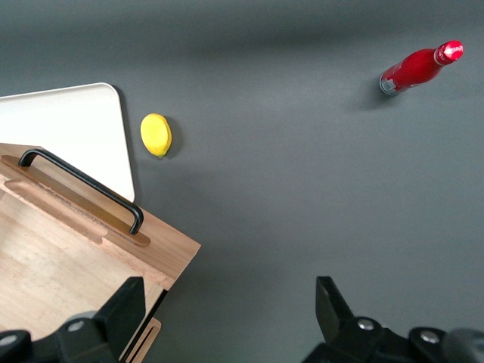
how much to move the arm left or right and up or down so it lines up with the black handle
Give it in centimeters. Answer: 25.1 centimetres to the left, 6.0 centimetres up
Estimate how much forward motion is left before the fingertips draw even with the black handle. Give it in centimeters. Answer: 19.9 centimetres
